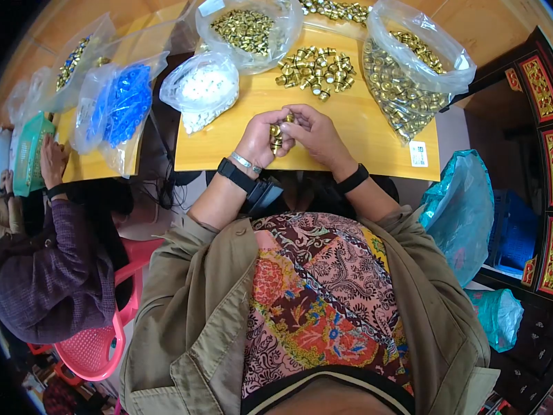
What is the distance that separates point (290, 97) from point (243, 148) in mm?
170

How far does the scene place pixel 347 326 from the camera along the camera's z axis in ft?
0.531

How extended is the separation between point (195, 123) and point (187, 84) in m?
0.085

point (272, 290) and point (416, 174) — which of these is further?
point (416, 174)

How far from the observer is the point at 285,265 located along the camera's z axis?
0.668 feet

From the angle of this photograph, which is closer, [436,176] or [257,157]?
[257,157]

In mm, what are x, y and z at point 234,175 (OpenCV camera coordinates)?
(-66, -50, 324)

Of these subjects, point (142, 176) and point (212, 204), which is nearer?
point (212, 204)

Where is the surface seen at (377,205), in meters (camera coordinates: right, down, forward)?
(0.177, -0.004, 0.342)

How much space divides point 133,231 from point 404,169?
40.58 inches

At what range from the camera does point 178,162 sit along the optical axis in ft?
1.329

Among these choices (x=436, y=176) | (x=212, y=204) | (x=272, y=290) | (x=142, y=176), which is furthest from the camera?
(x=142, y=176)

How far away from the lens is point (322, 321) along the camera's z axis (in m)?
0.171

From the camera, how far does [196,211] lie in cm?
32.9

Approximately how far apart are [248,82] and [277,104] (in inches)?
3.34

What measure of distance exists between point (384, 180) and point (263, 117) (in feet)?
2.315

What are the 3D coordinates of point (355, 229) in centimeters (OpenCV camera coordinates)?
(9.7, 2.7, 24.9)

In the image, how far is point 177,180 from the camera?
88.5 centimetres

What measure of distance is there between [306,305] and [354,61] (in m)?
0.499

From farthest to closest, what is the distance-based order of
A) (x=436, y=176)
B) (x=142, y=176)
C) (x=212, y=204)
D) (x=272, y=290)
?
(x=142, y=176)
(x=436, y=176)
(x=212, y=204)
(x=272, y=290)

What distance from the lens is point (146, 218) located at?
0.865 meters

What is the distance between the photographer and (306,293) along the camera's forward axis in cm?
19.2

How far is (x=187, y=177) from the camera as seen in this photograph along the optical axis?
2.735ft
